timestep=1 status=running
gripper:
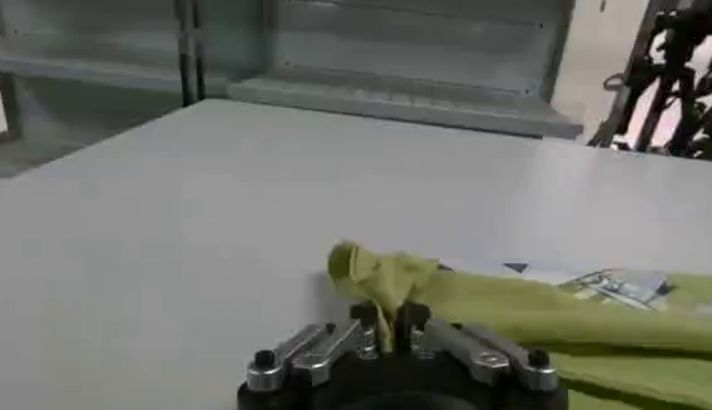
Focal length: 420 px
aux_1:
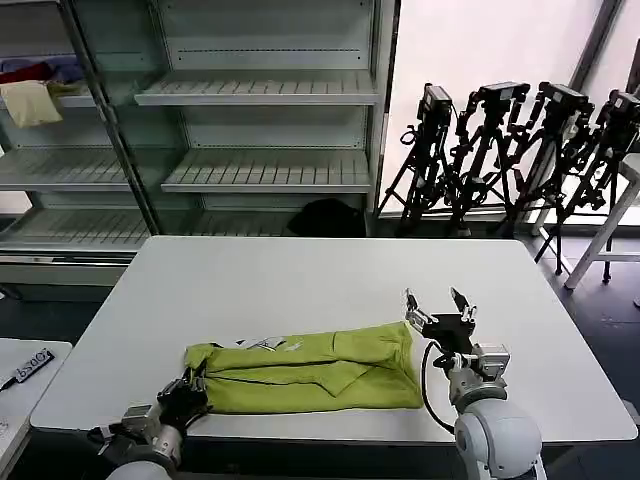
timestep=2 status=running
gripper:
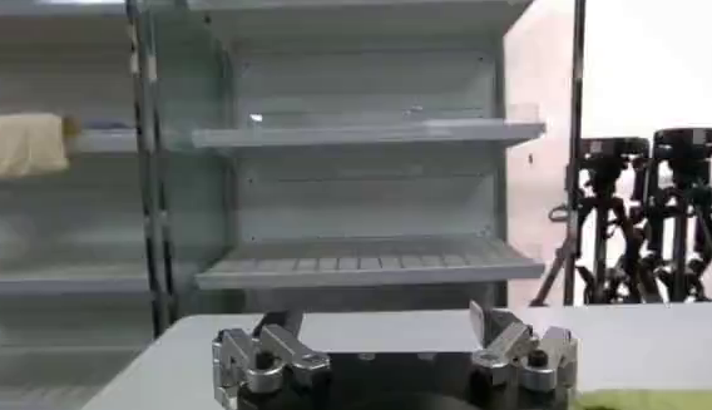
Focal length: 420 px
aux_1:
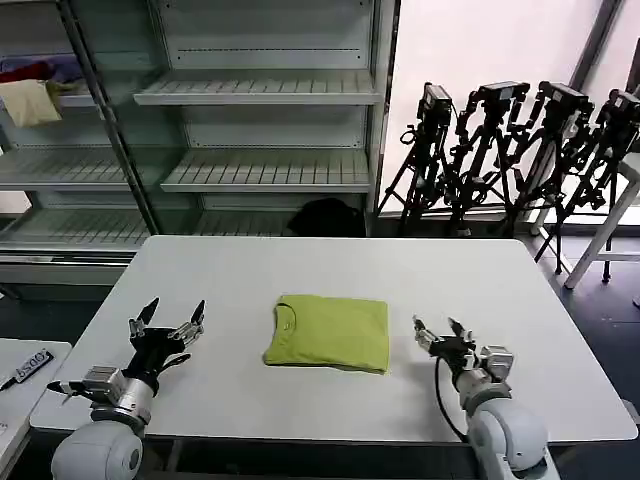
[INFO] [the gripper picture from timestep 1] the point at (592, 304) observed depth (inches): 8.8
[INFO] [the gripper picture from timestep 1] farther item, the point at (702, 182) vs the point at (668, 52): point at (668, 52)
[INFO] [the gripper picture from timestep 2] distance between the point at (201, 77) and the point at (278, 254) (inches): 21.6
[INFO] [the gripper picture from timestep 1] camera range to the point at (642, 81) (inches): 45.1
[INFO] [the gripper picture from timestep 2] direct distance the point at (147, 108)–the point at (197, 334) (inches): 22.8
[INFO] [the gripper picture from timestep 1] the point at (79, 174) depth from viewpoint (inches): 14.0
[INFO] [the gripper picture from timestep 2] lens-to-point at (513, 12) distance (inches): 44.8
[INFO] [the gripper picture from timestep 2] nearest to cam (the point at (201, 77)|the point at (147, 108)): point at (147, 108)
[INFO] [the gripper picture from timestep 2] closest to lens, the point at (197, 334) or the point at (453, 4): point at (197, 334)
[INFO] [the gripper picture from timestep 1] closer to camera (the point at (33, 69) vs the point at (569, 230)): point at (569, 230)
